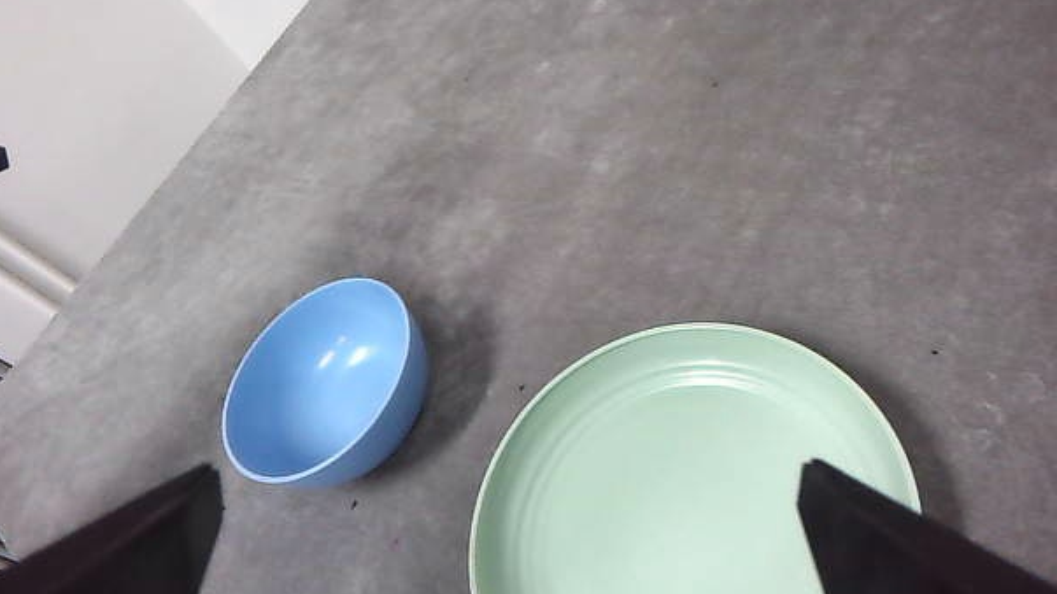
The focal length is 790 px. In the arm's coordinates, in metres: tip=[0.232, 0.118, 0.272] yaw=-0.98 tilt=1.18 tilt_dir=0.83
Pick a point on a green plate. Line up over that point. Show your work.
Green plate: pixel (645, 584)
Going straight down, the gripper lands: below the picture
Error right in the picture ~ -0.063 m
Error up in the picture ~ 0.083 m
Picture right, in the arm's axes = (cos(yaw), sin(yaw)) = (cos(-0.98), sin(-0.98)) = (0.557, -0.830)
Picture up, in the arm's axes = (-sin(yaw), cos(yaw)) = (0.830, 0.557)
Move = error right * picture right + error up * picture up = -0.063 * (0.557, -0.830) + 0.083 * (0.830, 0.557) = (0.034, 0.099) m
New position = tip + move = (0.232, 0.118) + (0.034, 0.099) = (0.266, 0.217) m
Length of the move = sqrt(0.034**2 + 0.099**2) = 0.105 m
Lined up already (within 0.02 m)? 0.105 >= 0.02, so no
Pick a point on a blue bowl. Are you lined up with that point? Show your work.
Blue bowl: pixel (326, 391)
Going straight down, the gripper lands: below the picture
Error right in the picture ~ -0.260 m
Error up in the picture ~ 0.243 m
Picture right, in the arm's axes = (cos(yaw), sin(yaw)) = (cos(-0.98), sin(-0.98)) = (0.557, -0.830)
Picture up, in the arm's axes = (-sin(yaw), cos(yaw)) = (0.830, 0.557)
Move = error right * picture right + error up * picture up = -0.260 * (0.557, -0.830) + 0.243 * (0.830, 0.557) = (0.057, 0.351) m
New position = tip + move = (0.232, 0.118) + (0.057, 0.351) = (0.289, 0.469) m
Length of the move = sqrt(0.057**2 + 0.351**2) = 0.356 m
Lined up (within 0.02 m)? 0.356 >= 0.02, so no
